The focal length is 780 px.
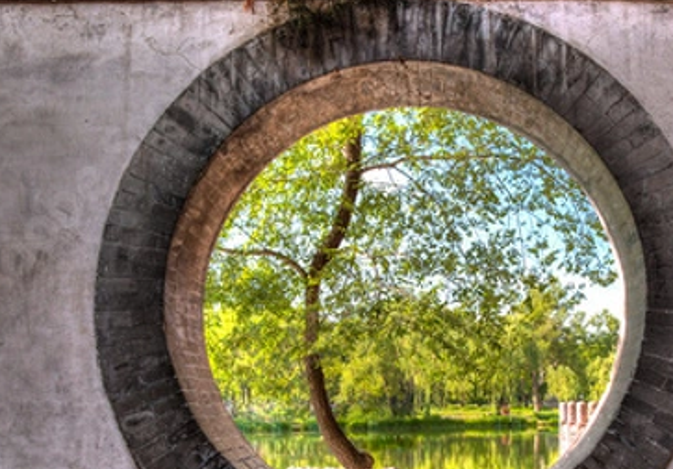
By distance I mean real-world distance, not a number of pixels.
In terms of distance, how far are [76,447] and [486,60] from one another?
289 centimetres

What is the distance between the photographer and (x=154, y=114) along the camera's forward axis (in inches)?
167

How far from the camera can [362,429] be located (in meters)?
29.2

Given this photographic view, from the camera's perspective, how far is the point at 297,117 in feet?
14.8

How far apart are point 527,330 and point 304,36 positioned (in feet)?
26.9

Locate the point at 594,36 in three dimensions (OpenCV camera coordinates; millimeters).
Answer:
(1370, -1053, 4113)

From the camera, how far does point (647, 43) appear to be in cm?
408

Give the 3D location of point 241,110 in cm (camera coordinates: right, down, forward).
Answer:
(-49, -64, 420)

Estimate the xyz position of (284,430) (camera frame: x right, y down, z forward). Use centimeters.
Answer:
(-209, 794, 3131)

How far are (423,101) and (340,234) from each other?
213 inches

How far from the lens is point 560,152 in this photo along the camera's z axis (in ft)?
14.7

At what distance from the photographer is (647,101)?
4027 mm

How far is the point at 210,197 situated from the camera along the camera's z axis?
441cm

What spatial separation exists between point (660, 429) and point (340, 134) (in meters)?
6.77

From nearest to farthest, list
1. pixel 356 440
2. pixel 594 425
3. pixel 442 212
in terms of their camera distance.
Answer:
pixel 594 425 < pixel 442 212 < pixel 356 440

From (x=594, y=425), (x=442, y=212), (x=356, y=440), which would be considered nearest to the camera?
(x=594, y=425)

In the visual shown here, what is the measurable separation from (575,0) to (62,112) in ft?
9.09

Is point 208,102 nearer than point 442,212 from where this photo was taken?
Yes

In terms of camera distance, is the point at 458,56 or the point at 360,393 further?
the point at 360,393

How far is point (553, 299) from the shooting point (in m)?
10.2

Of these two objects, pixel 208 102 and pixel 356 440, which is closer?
pixel 208 102

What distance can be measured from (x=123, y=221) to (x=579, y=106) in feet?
7.99

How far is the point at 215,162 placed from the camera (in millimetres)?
4250
